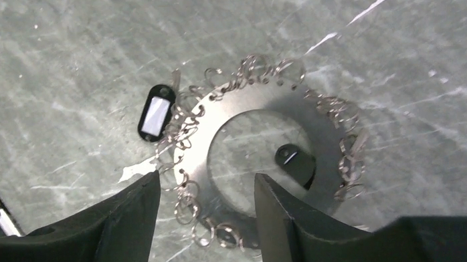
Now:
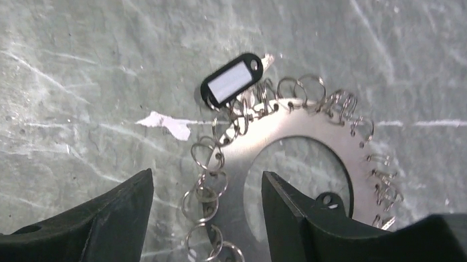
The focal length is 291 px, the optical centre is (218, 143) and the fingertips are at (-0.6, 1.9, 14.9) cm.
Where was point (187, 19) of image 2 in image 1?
[105, 91]
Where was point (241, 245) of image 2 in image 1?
[232, 220]
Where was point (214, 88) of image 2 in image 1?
[148, 128]
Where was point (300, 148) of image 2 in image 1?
[242, 124]
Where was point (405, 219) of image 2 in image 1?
[383, 120]
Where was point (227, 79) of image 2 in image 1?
[152, 116]
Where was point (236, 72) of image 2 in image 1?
[155, 106]
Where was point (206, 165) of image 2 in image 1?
[176, 181]
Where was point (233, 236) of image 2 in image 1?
[221, 218]
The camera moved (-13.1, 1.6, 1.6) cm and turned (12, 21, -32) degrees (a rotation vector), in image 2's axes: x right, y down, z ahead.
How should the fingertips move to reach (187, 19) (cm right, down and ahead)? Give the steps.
Same point in image 1: (105, 91)
Lens distortion: small
With the camera's turn undone = (105, 91) rotated by (-12, -21, 32) degrees = (10, 52)
Shift in x = 10 - 187 = -177 px
Pixels from centre = 10 - 218 = -208 px
Depth = (focal length * move right - pixels from centre * move ahead) / shift = (291 * (-13.1) - (-208) * 1.6) / (-177) = (-3812.1 - (-332.8)) / (-177) = -3479.3 / (-177) = 19.7 cm
Right of the camera = (x - centre x) * depth / focal length = (187 - 218) * 19.7 / 291 = -2.1 cm
Down from the camera = (y - centre y) * depth / focal length = (19 - 143) * 19.7 / 291 = -8.4 cm
Offset = (right, down, depth) - fingertips = (-2.1, -8.4, 19.7) - (-0.6, 1.9, 14.9) = (-1.5, -10.3, 4.8) cm
Between the fingers? no
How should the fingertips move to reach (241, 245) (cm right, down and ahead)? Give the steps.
Same point in image 1: (232, 220)
Lens distortion: small
With the camera's turn undone = (232, 220) rotated by (-12, -21, 32) degrees = (53, 259)
Shift in x = 53 - 241 = -188 px
Pixels from centre = 53 - 218 = -165 px
Depth = (focal length * move right - pixels from centre * move ahead) / shift = (291 * (-13.1) - (-165) * 1.6) / (-188) = (-3812.1 - (-264)) / (-188) = -3548.1 / (-188) = 18.9 cm
Right of the camera = (x - centre x) * depth / focal length = (241 - 218) * 18.9 / 291 = 1.5 cm
Down from the camera = (y - centre y) * depth / focal length = (245 - 143) * 18.9 / 291 = 6.6 cm
Offset = (right, down, depth) - fingertips = (1.5, 6.6, 18.9) - (-0.6, 1.9, 14.9) = (2.1, 4.7, 4.0) cm
Between the fingers? no
